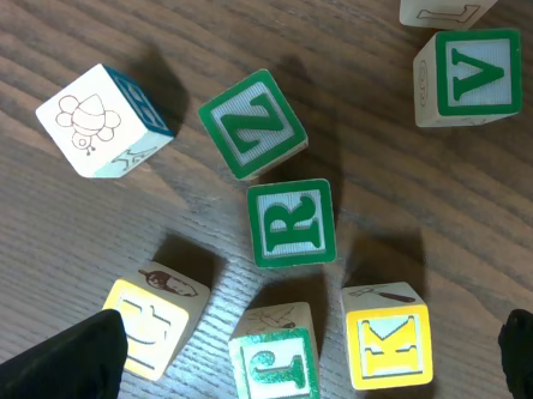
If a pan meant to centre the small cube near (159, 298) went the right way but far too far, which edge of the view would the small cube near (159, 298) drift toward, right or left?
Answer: Right.
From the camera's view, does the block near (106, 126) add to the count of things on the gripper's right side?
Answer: No.
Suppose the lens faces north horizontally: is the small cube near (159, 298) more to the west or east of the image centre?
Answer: West.
